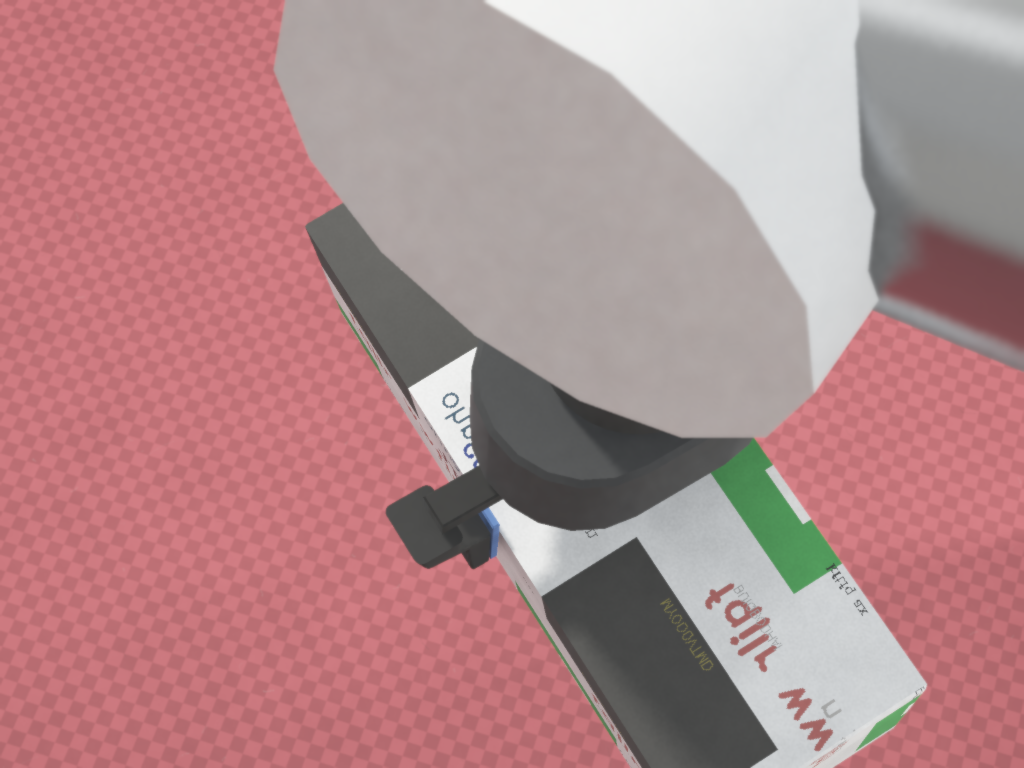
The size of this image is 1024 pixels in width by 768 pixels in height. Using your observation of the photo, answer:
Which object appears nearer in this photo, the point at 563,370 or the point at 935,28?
the point at 935,28

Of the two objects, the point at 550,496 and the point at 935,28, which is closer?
the point at 935,28

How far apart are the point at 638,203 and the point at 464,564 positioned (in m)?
1.270

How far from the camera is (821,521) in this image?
154.6cm

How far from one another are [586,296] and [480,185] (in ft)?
0.082

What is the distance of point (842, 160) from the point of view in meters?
0.266

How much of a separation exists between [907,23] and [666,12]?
35 mm

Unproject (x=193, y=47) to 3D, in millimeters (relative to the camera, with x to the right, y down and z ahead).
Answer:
(-291, -307, 1752)

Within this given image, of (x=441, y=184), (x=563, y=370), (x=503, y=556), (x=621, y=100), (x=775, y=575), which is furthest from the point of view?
(x=503, y=556)

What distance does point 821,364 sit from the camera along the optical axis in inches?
11.07

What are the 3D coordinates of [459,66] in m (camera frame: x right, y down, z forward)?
(-0.007, -0.045, 0.272)

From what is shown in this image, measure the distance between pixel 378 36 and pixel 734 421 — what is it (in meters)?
0.084

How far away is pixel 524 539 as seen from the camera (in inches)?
19.73

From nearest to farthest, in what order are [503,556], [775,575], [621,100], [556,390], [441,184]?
[621,100] → [441,184] → [556,390] → [775,575] → [503,556]

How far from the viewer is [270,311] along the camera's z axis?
1.630 metres

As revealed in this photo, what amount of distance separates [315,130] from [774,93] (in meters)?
0.090

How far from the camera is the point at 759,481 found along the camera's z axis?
1.647ft

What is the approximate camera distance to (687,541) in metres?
0.498

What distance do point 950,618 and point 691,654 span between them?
1.070 m

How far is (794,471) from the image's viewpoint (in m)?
1.565

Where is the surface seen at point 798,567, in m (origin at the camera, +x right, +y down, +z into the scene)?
(0.074, 0.047, 0.494)

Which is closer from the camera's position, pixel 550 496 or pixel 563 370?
pixel 563 370

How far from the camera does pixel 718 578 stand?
1.622 feet
